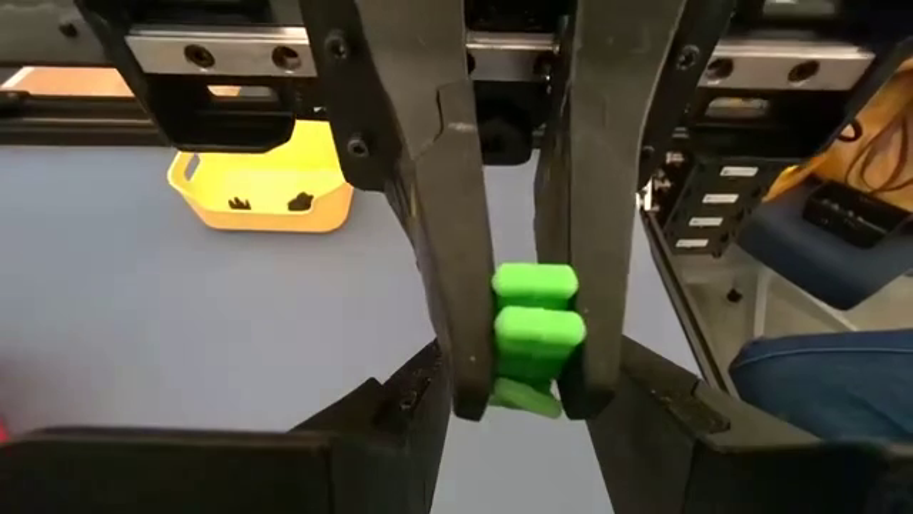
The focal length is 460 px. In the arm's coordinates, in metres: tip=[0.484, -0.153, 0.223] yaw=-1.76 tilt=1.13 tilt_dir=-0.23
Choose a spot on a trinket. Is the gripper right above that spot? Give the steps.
Trinket: at (535, 336)
Where the gripper would land: (503, 342)
Gap right in the image ~ -0.004 m
Gap up in the image ~ -0.027 m
Image right, in the arm's axes = (cos(yaw), sin(yaw)) = (cos(-1.76), sin(-1.76)) = (-0.188, -0.982)
Image up, in the arm's axes = (-sin(yaw), cos(yaw)) = (0.982, -0.188)
Move = gap right * image right + gap up * image up = -0.004 * (-0.188, -0.982) + (-0.027) * (0.982, -0.188) = (-0.026, 0.009) m
Goal = tip + move = (0.484, -0.153) + (-0.026, 0.009) = (0.458, -0.144) m
Distance to move = sqrt((-0.026)**2 + 0.009**2) = 0.028 m
Lined up (within 0.02 m)? 0.028 >= 0.02, so no
